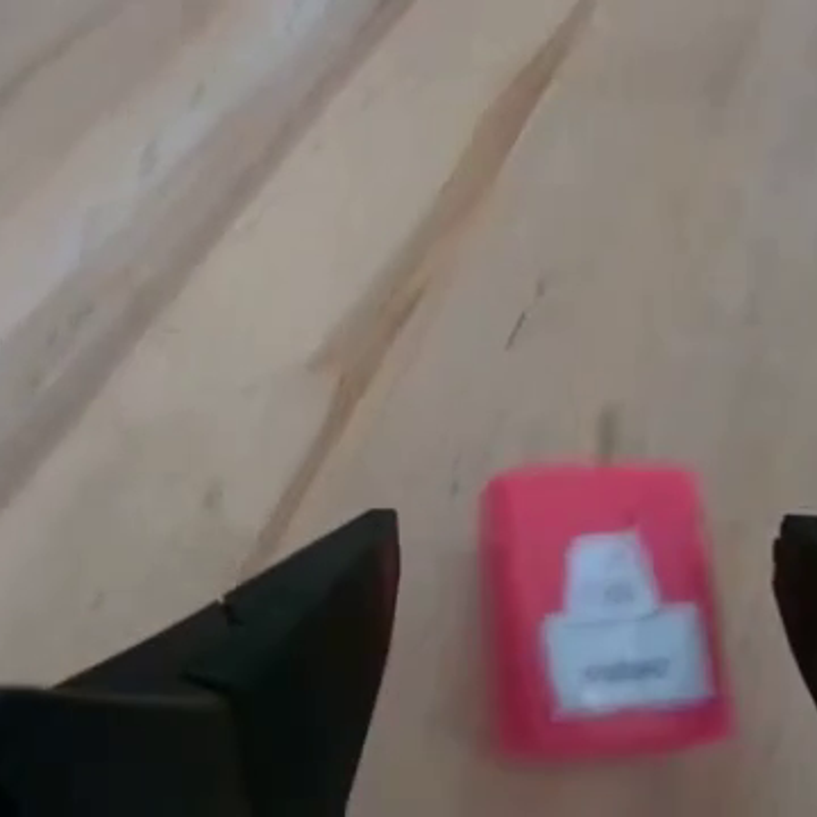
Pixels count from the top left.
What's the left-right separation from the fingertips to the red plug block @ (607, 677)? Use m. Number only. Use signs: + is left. -0.002
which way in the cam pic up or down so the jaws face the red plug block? down
